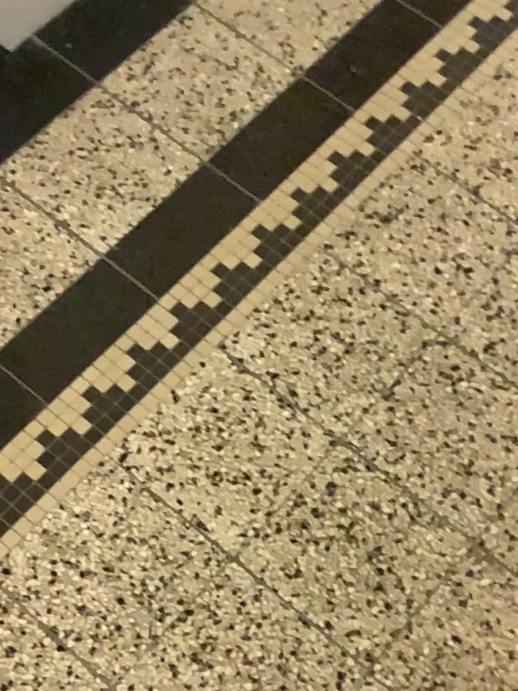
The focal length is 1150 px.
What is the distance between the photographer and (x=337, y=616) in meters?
1.28

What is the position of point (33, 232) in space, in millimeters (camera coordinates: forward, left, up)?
(1524, 297, 148)

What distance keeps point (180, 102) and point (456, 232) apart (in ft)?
1.41

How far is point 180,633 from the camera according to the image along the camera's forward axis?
1.26m

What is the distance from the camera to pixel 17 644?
4.11 ft

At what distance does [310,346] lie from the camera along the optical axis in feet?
4.78

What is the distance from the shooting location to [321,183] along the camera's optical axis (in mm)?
1582

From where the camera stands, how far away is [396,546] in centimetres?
133

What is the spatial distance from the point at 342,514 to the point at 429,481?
0.11 metres

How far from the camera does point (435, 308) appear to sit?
1.49 m

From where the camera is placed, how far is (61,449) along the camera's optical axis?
137 cm

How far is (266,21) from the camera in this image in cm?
173

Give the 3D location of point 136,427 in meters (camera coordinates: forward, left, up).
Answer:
(1.39, 0.15, -0.10)

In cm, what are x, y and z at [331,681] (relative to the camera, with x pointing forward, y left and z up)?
(124, -8, -37)
